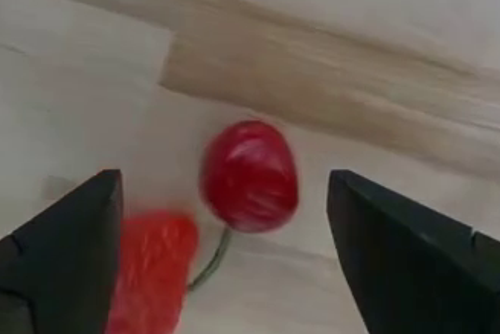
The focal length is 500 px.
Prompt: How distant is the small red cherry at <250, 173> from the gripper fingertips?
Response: About 5 mm

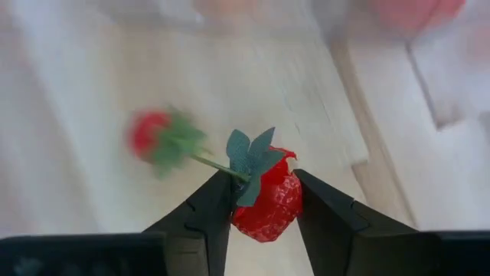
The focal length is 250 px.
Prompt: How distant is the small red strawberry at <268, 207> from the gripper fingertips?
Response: About 24 mm

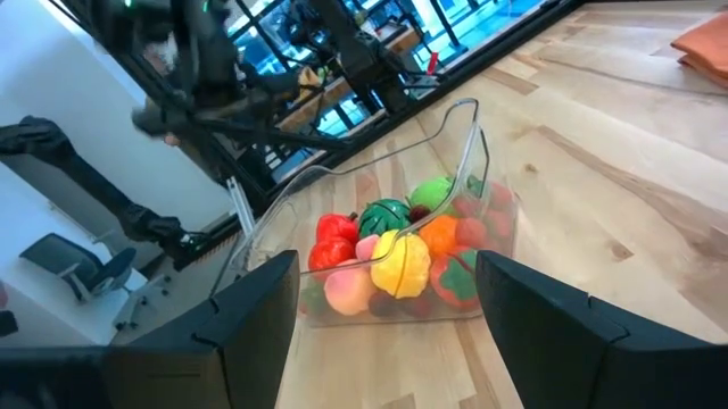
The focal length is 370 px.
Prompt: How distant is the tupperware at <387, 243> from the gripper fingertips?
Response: About 198 mm

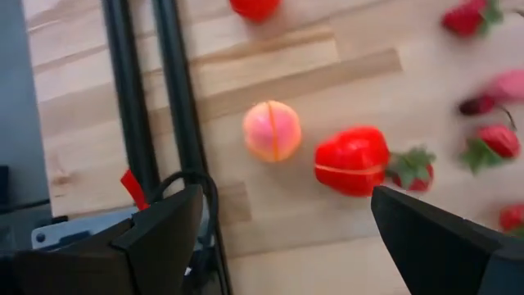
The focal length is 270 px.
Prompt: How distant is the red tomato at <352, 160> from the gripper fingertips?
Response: About 122 mm

